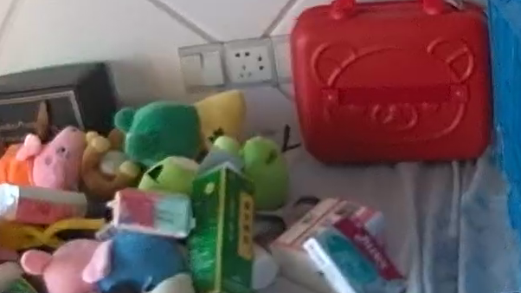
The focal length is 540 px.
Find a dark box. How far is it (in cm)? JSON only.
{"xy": [53, 98], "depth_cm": 85.2}
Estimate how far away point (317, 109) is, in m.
0.775
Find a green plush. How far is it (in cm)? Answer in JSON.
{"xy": [164, 129], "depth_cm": 73.7}
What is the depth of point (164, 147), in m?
0.730
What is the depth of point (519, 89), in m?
0.446
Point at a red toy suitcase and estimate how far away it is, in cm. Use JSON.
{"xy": [389, 78], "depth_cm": 72.7}
